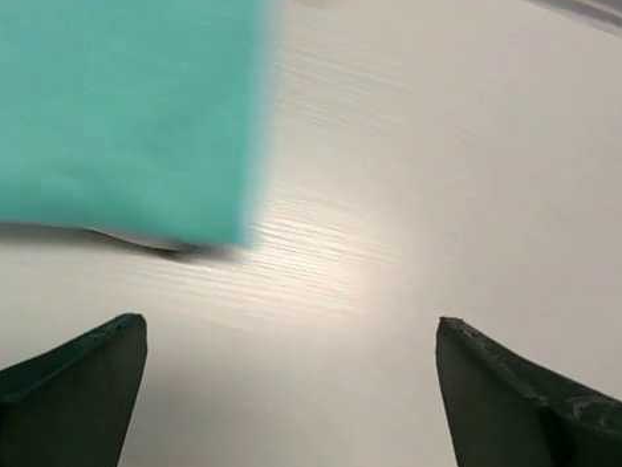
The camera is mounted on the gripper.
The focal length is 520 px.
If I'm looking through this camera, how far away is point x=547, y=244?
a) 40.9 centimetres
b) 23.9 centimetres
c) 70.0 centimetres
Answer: a
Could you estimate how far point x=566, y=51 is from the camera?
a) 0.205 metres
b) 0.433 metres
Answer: b
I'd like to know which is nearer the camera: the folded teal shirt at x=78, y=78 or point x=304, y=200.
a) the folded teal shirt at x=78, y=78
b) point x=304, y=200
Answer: a
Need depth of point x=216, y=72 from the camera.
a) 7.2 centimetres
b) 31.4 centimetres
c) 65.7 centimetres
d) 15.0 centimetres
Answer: b
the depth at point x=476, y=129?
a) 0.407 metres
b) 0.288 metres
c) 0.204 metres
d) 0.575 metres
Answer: a
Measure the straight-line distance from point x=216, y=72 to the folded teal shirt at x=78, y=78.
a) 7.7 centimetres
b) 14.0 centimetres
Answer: a
